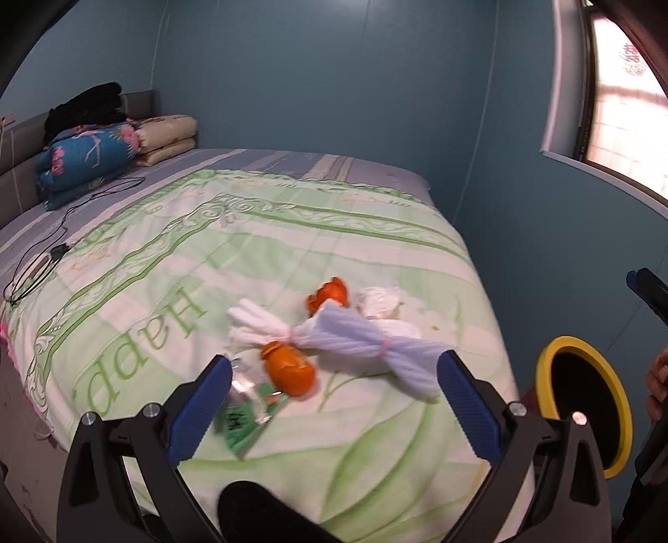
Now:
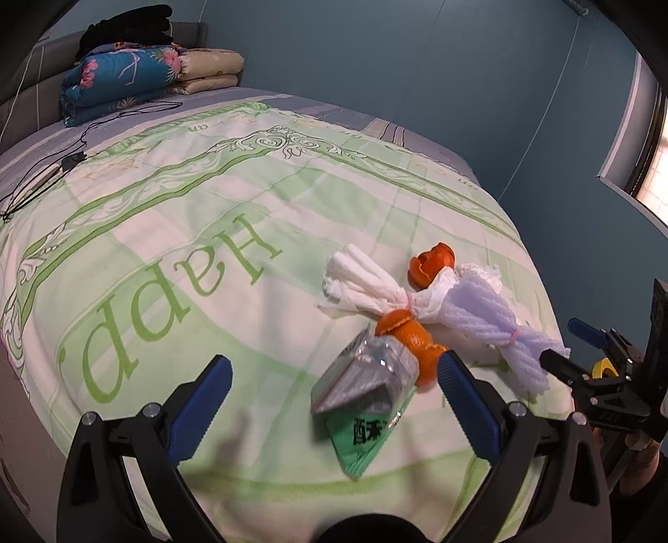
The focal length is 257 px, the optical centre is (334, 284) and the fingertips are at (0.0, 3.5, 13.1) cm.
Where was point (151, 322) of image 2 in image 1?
[125, 368]
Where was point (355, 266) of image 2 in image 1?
[245, 315]
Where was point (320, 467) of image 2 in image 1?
[218, 449]
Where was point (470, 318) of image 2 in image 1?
[332, 339]
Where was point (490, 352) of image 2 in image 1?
[381, 363]
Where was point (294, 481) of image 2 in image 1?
[202, 458]
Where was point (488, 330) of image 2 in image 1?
[353, 345]
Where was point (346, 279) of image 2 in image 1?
[240, 325]
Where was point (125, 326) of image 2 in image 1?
[111, 372]
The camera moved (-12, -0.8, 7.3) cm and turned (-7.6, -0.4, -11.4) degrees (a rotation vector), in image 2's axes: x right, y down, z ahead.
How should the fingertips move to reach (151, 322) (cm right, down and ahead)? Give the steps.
Match in image 1: (125, 368)
Lens distortion: too large to triangulate
Depth ~ 15.1 cm
Right of the camera ~ -13.3 cm
Down from the camera ~ 2.8 cm
Offset = (right, down, depth) - fingertips = (-13.3, 2.8, 15.1) - (0.0, 3.5, 13.1) = (-13.3, -0.7, 2.0) cm
Between the fingers? no
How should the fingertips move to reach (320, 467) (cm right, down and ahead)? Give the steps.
Match in image 1: (218, 449)
Lens distortion: too large to triangulate
Depth ~ 12.5 cm
Right of the camera ~ -0.8 cm
Down from the camera ~ 10.9 cm
Offset = (right, down, depth) - fingertips = (-0.8, 10.9, 12.5) - (0.0, 3.5, 13.1) = (-0.8, 7.4, -0.6) cm
Between the fingers? no
